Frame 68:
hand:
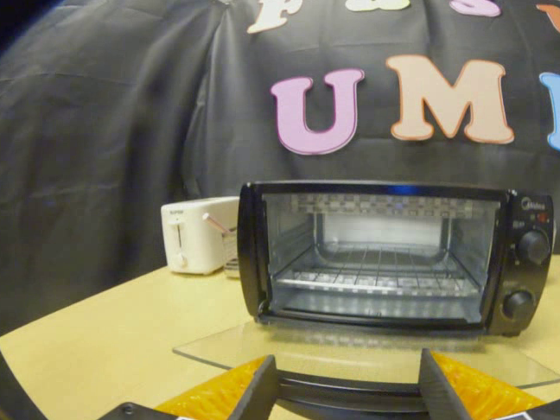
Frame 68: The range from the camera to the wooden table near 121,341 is 12.2 in.
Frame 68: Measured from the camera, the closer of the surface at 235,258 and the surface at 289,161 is the surface at 235,258.
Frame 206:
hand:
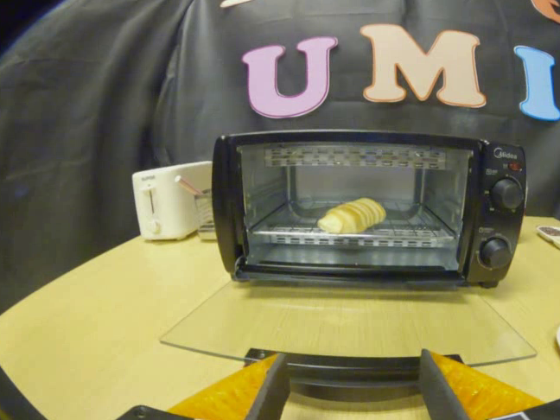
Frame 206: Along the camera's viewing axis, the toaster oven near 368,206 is 13.7 in out.
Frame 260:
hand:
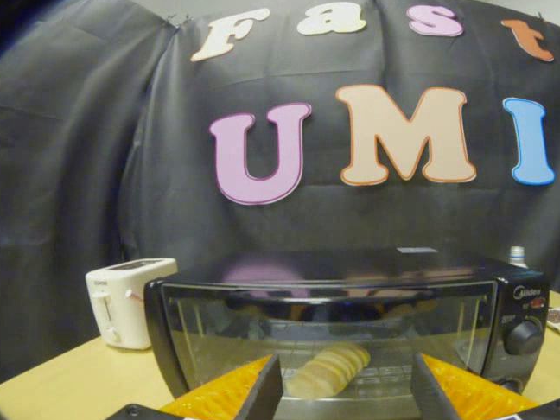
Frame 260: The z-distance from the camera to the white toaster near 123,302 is 15.8 in.
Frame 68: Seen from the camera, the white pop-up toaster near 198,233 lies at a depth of 21.3 in.
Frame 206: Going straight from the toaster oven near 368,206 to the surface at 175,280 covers 11.6 in.
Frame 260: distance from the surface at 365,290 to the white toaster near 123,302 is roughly 16.4 in
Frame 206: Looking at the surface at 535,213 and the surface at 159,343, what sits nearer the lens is the surface at 159,343.
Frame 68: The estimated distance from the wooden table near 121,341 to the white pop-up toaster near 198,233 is 11.1 in.
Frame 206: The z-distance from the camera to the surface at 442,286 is 11.6 in.
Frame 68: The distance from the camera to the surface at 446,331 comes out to 9.4 in.
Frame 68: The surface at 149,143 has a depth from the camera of 33.3 in.
